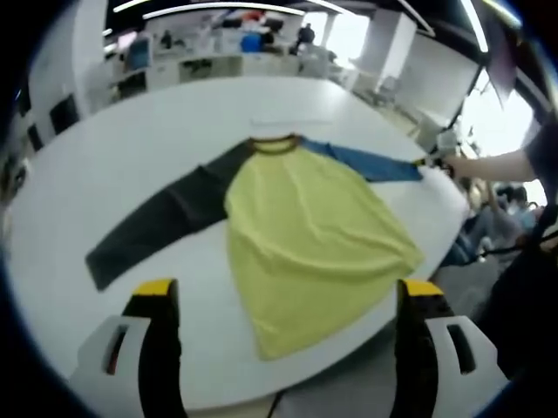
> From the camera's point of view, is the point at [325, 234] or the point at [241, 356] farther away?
the point at [325, 234]
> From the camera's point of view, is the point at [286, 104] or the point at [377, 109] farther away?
the point at [377, 109]
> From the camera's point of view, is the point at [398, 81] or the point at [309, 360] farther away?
the point at [398, 81]
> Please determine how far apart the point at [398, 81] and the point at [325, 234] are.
approximately 430.4 centimetres
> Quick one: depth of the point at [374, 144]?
approximately 57.6 centimetres
